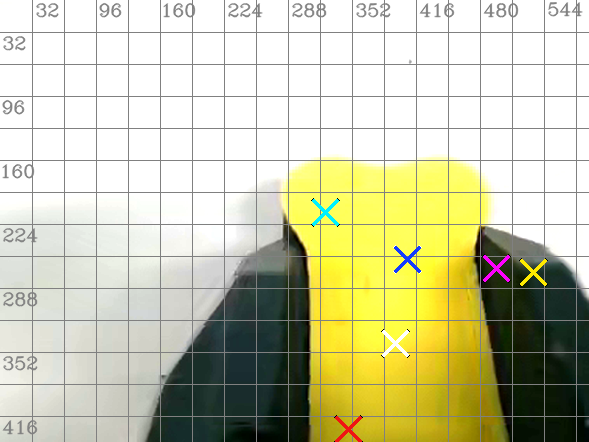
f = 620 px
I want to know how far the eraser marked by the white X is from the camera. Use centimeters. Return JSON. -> {"value_cm": 8.9}
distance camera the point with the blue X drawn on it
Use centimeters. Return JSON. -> {"value_cm": 9.5}
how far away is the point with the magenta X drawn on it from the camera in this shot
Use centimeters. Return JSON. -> {"value_cm": 8.6}
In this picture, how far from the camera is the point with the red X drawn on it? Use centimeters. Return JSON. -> {"value_cm": 8.4}
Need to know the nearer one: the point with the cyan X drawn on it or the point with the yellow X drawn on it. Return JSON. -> {"value": "point with the yellow X drawn on it"}
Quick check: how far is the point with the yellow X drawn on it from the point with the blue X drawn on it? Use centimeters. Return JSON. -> {"value_cm": 2.4}
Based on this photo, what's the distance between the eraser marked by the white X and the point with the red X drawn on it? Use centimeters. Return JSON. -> {"value_cm": 1.4}
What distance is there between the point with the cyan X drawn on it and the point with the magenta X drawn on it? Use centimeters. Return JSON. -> {"value_cm": 2.9}
